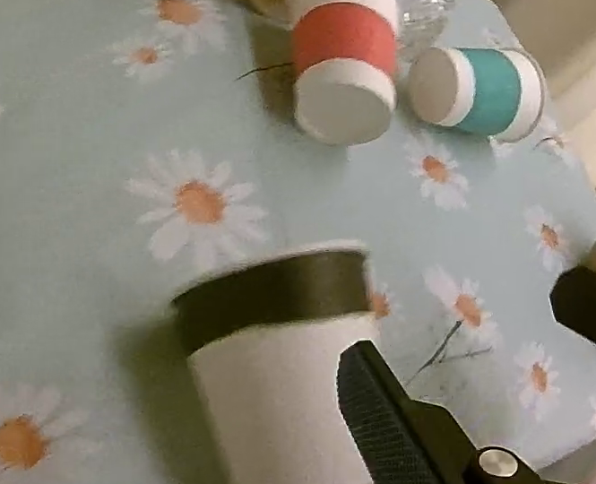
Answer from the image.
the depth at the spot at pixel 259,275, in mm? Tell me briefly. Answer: Depth: 175 mm.
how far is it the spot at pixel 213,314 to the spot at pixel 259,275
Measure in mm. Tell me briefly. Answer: Straight line: 20 mm.
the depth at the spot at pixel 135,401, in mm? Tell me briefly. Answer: Maybe 194 mm.
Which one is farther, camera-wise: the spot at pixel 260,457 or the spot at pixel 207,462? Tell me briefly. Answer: The spot at pixel 207,462.
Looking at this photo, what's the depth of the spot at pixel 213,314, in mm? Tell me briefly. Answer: Roughly 178 mm.
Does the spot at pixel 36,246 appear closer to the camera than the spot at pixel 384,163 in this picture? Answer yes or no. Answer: yes
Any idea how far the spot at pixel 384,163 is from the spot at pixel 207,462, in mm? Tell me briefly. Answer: Around 212 mm.
